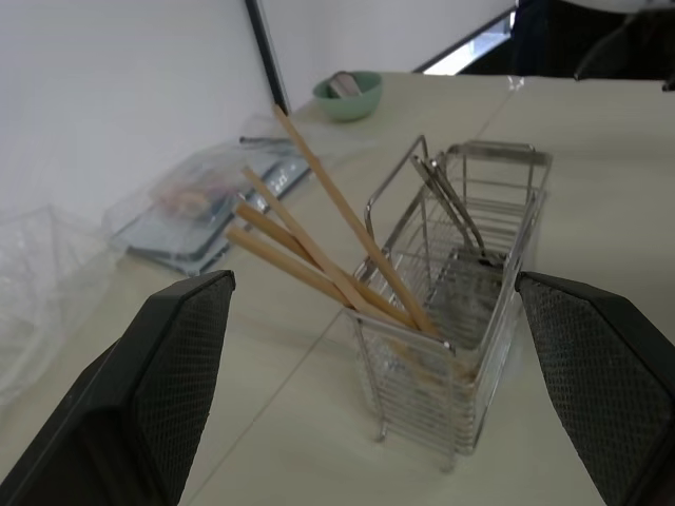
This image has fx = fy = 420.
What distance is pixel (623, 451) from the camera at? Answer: I'd say 6.6 cm.
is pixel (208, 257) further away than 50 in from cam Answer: no
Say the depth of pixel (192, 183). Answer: About 61.5 cm from the camera.
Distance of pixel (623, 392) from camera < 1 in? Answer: no
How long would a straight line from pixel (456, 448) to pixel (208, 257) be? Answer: They're about 37.3 cm apart.
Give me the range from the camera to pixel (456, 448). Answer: 30.2 cm or so.
